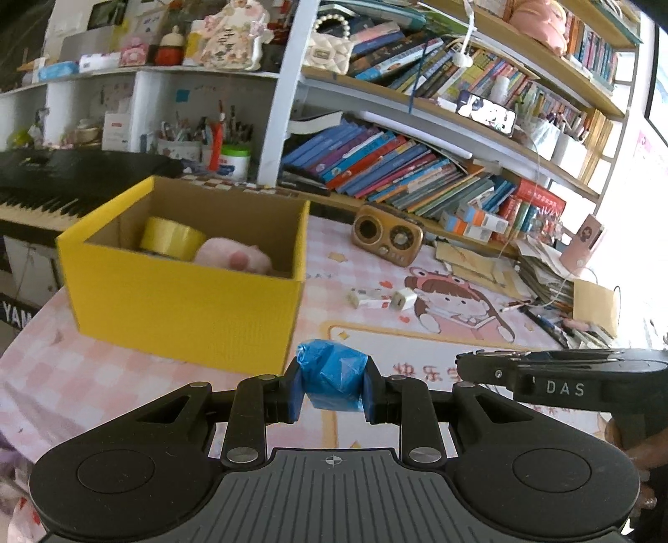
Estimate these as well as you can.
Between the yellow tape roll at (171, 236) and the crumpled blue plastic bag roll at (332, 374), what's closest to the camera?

The crumpled blue plastic bag roll.

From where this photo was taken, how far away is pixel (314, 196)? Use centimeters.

68.9 cm.

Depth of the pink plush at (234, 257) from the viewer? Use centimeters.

32.2 cm.

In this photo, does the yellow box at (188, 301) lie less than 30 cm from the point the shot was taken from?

Yes.

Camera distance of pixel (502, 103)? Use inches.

22.9 in.

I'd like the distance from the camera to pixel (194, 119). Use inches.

30.4 in.

